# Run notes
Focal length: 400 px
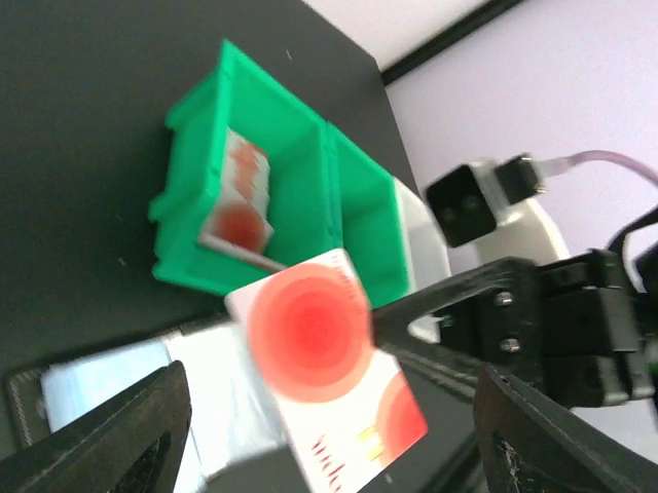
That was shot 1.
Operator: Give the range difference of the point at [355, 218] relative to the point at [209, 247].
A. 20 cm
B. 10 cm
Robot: A
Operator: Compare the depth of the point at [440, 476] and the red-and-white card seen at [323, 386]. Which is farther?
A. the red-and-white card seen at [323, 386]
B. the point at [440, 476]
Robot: B
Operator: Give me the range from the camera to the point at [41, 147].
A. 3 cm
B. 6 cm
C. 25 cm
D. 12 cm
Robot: C
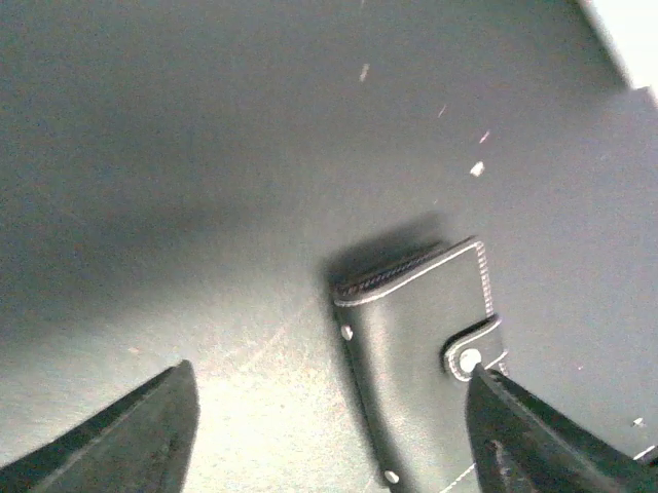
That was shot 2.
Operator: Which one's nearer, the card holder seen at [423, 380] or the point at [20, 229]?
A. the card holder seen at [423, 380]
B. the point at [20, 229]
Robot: B
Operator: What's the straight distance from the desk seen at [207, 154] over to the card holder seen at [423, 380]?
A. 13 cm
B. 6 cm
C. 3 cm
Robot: A
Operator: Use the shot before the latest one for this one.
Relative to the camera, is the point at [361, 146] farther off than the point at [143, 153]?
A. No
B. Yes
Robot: B
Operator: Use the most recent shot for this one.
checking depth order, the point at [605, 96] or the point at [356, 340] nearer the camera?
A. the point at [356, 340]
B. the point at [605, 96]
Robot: A
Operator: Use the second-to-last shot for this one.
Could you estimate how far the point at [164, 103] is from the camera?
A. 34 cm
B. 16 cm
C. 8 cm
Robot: A
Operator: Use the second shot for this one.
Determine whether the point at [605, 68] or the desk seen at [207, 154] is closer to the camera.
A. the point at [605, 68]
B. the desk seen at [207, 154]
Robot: B
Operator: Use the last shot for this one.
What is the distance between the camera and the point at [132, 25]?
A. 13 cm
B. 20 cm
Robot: A
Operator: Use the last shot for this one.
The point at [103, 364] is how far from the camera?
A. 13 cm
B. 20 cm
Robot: A
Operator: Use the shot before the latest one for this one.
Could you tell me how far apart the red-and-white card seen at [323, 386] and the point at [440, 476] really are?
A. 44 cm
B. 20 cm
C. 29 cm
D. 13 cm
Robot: A
